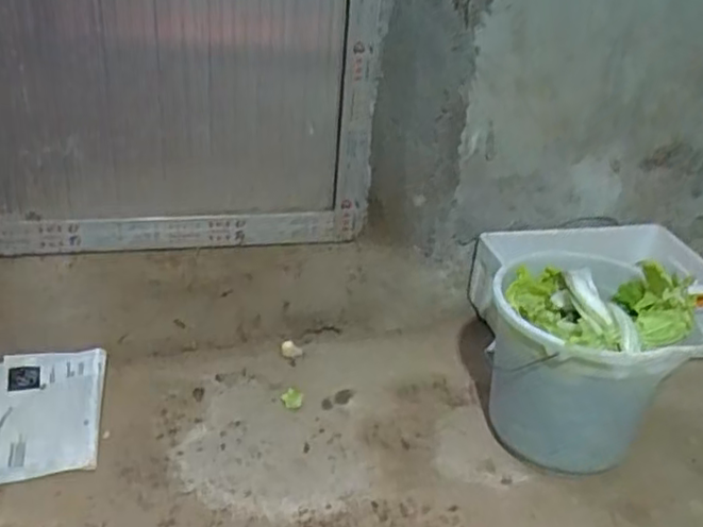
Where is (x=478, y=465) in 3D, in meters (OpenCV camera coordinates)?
(0.189, 0.303, 1.066)

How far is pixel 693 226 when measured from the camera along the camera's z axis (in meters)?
1.617

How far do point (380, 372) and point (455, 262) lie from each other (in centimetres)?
33.9

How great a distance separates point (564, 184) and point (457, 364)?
45.2 cm

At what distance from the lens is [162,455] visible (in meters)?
1.024

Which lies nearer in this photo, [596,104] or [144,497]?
[144,497]

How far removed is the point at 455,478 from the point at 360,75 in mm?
718

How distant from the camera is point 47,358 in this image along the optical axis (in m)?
1.119

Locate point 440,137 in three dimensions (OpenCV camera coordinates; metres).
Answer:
(0.168, -0.238, 1.345)

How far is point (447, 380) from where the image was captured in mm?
1244

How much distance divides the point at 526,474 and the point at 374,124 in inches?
26.49

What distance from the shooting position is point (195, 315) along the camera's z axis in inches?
48.38

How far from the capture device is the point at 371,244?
55.52 inches

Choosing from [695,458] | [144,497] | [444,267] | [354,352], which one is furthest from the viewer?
[444,267]

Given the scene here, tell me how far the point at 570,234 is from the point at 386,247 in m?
0.401

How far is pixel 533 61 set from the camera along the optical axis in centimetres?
134.2

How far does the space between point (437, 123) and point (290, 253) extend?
368 millimetres

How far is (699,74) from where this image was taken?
4.734 feet

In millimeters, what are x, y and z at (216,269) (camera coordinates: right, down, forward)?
(-245, 11, 1273)

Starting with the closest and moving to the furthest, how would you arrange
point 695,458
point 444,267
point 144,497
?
point 144,497 < point 695,458 < point 444,267

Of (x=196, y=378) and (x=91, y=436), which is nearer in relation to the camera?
(x=91, y=436)

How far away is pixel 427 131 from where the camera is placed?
1.342 metres

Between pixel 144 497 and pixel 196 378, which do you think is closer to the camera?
pixel 144 497
